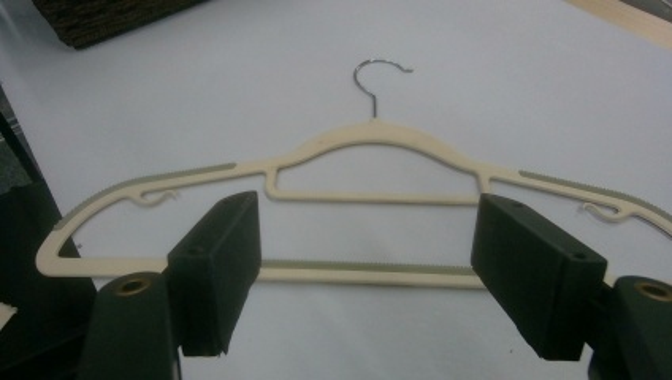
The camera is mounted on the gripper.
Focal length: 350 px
Q: Quick one: depth of the surface at 541,155?
A: 25.7 centimeters
B: 43.3 centimeters
C: 9.1 centimeters
D: 15.3 centimeters
A: A
Q: Which is closer to the camera if you compare the surface at 485,59 and the surface at 465,152?
A: the surface at 465,152
B: the surface at 485,59
A: A
Q: How far away from the viewer does the surface at 62,274 sit?
A: 44.3 centimeters
B: 20.1 centimeters
C: 29.8 centimeters
D: 65.8 centimeters
A: B
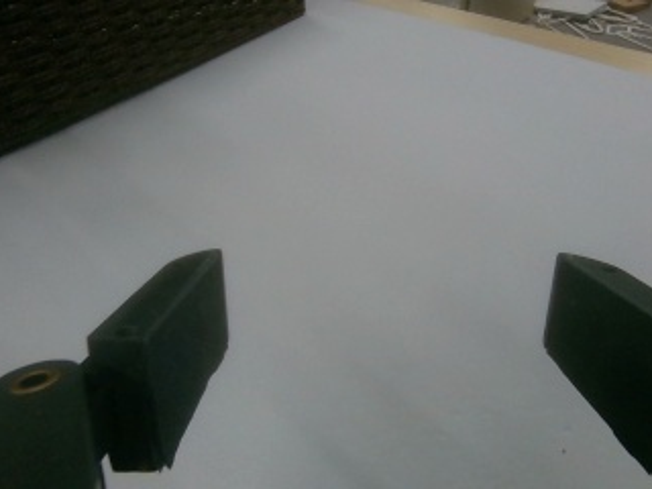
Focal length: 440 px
Q: Quick one: depth of the surface at 485,363?
A: 78.0 centimeters
B: 19.8 centimeters
C: 10.0 centimeters
D: 39.3 centimeters
A: B
Q: Which is closer to the camera if you compare the surface at 196,447 and the surface at 143,43?
A: the surface at 143,43
B: the surface at 196,447
A: B
Q: How far away from the viewer does the surface at 579,176 sit?
A: 45.6 centimeters
B: 74.6 centimeters
C: 27.9 centimeters
A: C
